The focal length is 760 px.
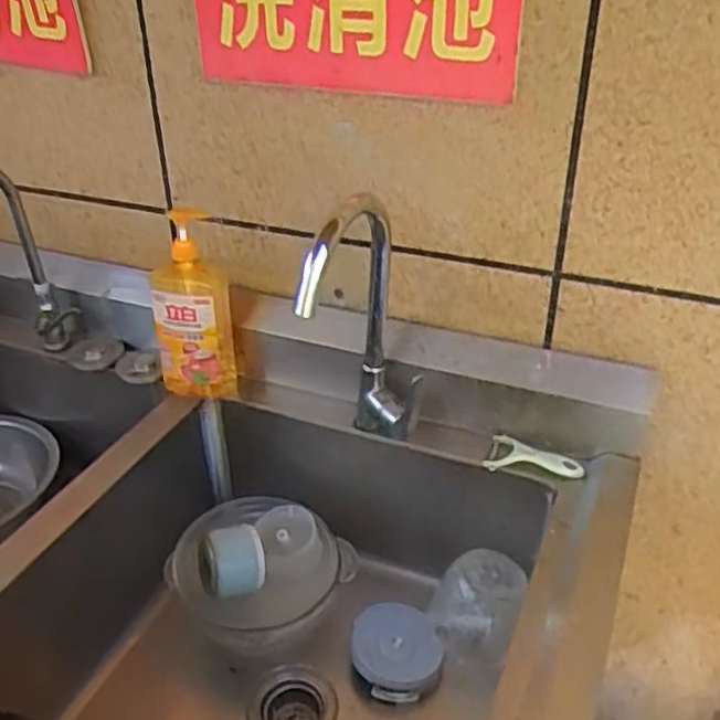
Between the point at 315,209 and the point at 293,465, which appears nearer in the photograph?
the point at 315,209

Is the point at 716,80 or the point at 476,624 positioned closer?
the point at 716,80

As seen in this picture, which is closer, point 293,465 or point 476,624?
point 476,624

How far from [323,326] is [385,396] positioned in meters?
0.141

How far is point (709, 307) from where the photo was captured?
849mm

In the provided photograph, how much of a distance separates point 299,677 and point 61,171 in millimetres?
786

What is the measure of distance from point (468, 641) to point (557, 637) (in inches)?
9.91

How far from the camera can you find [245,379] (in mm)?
1118

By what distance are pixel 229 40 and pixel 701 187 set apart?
566 millimetres

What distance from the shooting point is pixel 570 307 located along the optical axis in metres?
0.913

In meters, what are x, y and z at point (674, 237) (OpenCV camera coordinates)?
(0.344, -0.134, 0.827)

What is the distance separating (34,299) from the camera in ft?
3.788

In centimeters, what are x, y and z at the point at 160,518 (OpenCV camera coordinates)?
(-30.3, 24.1, 114.7)

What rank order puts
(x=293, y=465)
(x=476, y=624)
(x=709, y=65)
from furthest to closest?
(x=293, y=465) → (x=476, y=624) → (x=709, y=65)

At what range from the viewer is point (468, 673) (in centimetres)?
96.0

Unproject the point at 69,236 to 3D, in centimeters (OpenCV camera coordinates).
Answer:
(-44.9, -19.0, 116.6)

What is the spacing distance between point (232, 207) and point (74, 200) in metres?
0.274

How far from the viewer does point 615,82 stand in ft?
2.552

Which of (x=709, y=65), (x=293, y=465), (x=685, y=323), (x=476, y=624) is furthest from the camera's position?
(x=293, y=465)

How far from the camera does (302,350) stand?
1.048 meters

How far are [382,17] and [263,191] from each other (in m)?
0.278

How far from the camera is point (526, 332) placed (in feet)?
3.115

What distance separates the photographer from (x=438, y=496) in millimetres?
1036
